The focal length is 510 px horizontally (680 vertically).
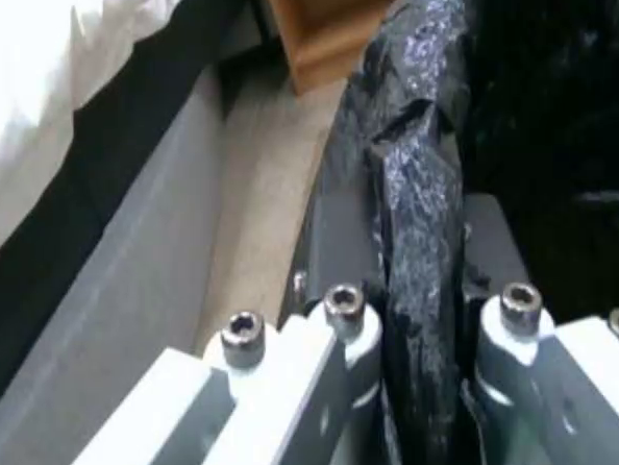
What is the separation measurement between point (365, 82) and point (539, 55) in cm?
7.6

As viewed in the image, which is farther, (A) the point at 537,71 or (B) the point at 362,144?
(A) the point at 537,71

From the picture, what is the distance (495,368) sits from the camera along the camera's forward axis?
0.298 feet

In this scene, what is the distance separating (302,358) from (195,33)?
99.7cm

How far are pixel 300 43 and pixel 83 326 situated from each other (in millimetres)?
884

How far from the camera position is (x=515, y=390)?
3.50 inches

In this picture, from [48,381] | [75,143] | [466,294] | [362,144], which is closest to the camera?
[466,294]

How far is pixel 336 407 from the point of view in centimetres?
8.8

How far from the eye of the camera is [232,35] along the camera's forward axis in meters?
1.533

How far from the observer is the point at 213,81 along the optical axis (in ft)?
4.182

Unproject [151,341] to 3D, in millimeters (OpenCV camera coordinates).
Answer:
(-197, 102, 668)

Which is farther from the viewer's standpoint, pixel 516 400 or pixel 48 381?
pixel 48 381

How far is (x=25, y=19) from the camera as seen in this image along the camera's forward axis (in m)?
0.485

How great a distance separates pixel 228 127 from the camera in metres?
1.295

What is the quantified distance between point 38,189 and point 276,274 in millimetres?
368

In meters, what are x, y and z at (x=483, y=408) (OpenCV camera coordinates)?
(0.033, 0.025, 0.096)

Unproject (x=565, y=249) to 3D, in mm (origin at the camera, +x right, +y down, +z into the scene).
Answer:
(102, 5, 194)

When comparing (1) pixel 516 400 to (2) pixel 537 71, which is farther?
(2) pixel 537 71

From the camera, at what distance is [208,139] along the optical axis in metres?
1.008

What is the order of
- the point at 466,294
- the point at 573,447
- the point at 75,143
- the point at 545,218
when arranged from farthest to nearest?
the point at 75,143 > the point at 545,218 > the point at 466,294 > the point at 573,447

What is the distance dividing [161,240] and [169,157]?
0.124 meters

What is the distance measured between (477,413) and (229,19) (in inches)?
47.12

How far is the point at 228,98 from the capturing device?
145.9cm
